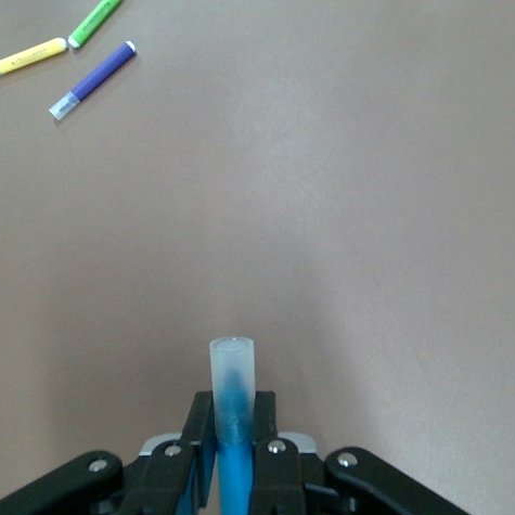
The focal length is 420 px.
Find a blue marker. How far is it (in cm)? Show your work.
Position in the image: (124, 53)
Endpoints: (53, 114), (133, 45)
Apparent size = √((133 − 53)² + (114 − 45)²) = 106 px
True size ≈ 12.9 cm
Distance = focal length × true size / apparent size = 420 × 12.9 / 106 = 51.1 cm
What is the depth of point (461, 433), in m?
0.30
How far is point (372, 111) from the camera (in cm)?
41.8
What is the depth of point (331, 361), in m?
0.34
